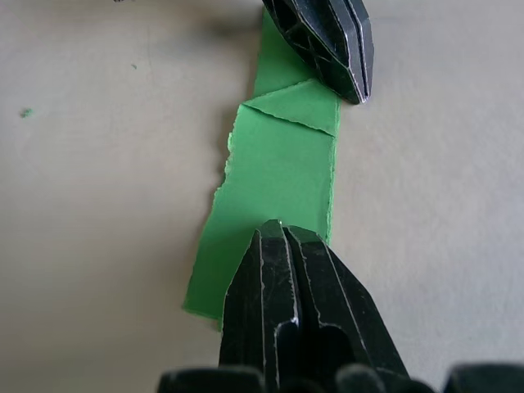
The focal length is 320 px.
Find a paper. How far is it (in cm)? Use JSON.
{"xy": [282, 138], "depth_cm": 11.9}
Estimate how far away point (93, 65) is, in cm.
12.1
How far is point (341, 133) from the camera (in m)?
0.122
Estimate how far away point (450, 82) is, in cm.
13.1
